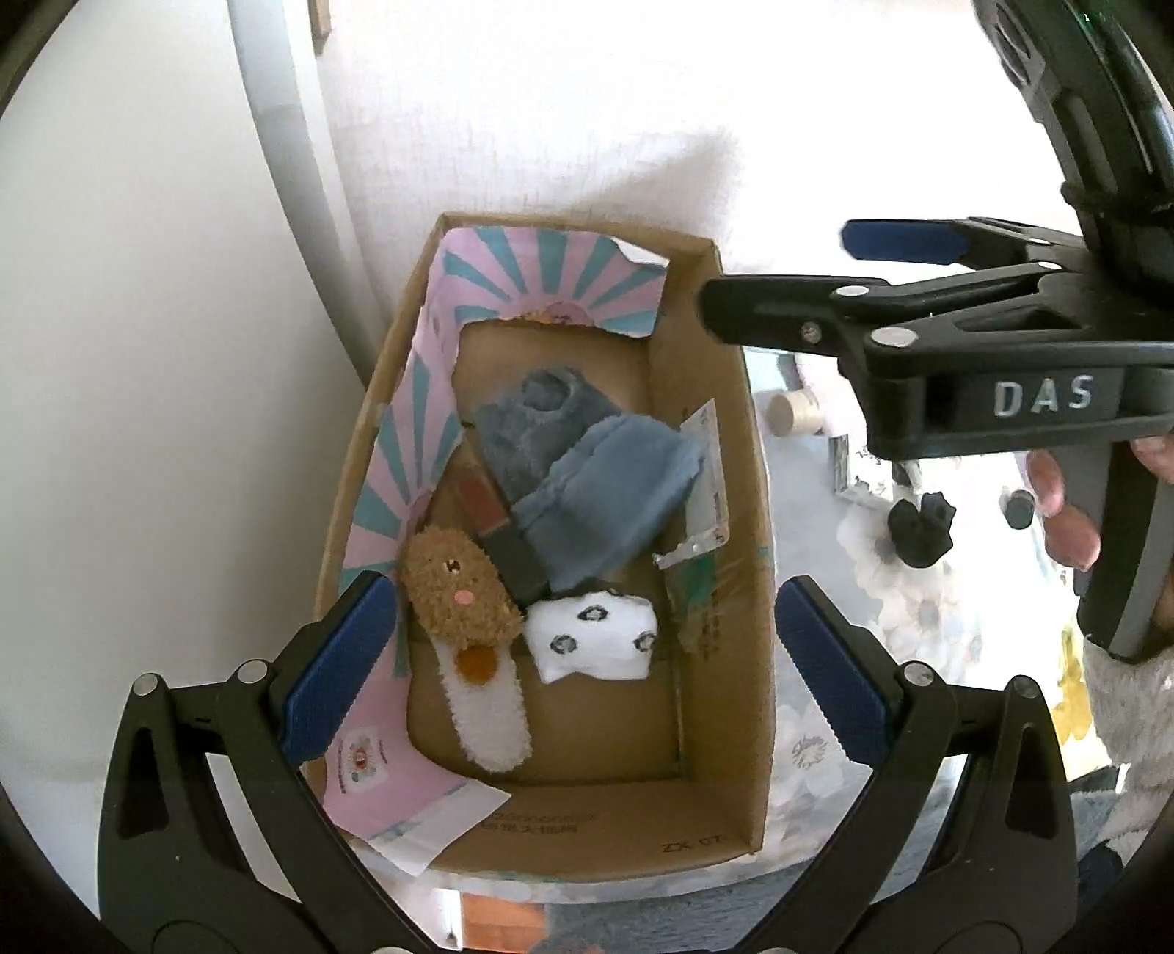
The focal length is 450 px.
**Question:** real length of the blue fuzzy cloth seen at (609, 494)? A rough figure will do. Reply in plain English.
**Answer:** About 10 cm.

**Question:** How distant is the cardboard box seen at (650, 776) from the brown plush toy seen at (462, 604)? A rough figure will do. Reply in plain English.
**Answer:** About 15 cm apart.

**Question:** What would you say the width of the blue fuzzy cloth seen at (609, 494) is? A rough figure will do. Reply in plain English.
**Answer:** Best guess: 6 cm.

